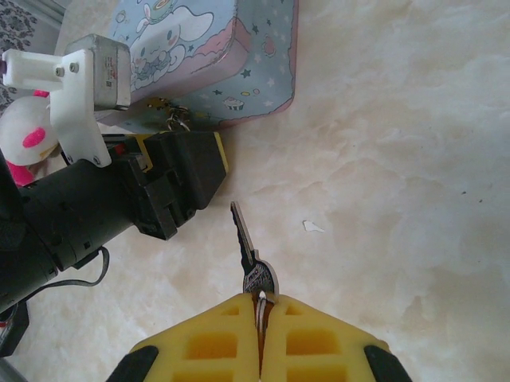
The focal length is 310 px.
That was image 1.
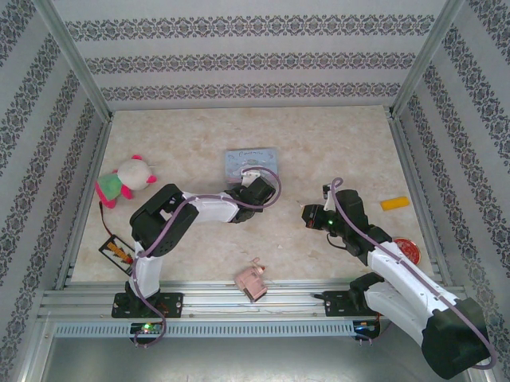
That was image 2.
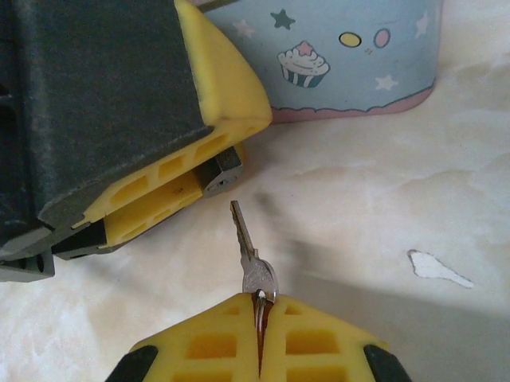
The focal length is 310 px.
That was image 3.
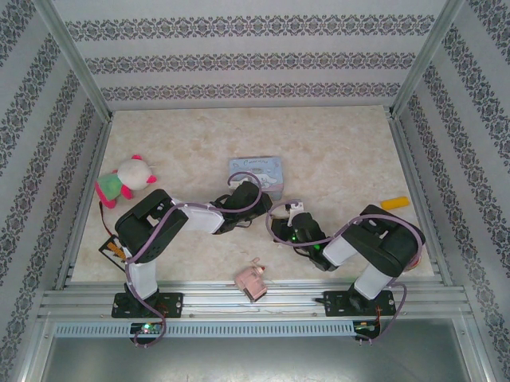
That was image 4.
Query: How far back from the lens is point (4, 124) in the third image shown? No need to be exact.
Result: 6 cm.
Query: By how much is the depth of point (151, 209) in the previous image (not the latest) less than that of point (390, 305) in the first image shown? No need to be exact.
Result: 6 cm.
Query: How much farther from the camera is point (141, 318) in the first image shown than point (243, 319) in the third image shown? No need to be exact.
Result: 22 cm.
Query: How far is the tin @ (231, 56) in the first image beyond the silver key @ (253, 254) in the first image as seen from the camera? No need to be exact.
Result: 8 cm.
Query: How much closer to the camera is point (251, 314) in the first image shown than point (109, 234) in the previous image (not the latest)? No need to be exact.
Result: 2 cm.
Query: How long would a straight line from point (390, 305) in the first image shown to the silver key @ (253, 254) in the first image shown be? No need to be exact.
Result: 11 cm.
